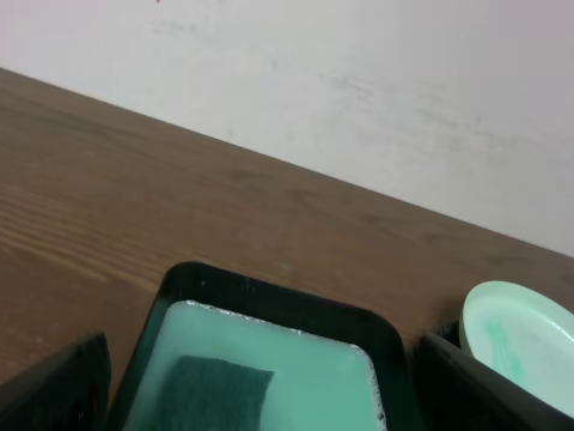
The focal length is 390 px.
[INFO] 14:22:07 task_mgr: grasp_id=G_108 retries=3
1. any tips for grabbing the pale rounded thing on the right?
Pinch it gently by its exposed rim, and keep clear of the dark edge next to it.
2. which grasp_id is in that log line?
The grasp_id is G_108.
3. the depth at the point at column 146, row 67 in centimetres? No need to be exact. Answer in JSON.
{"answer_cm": 55}
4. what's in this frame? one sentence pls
A black-rimmed tray with a pale green inside and a dark squarish patch in it sits on a brown wood-look surface, with a pale rounded item to the right, a whitish wall behind and dark gripper fingers at the lower edges.
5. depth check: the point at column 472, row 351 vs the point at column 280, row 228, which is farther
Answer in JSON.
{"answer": "point at column 280, row 228"}
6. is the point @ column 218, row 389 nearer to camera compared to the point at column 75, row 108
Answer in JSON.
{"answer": true}
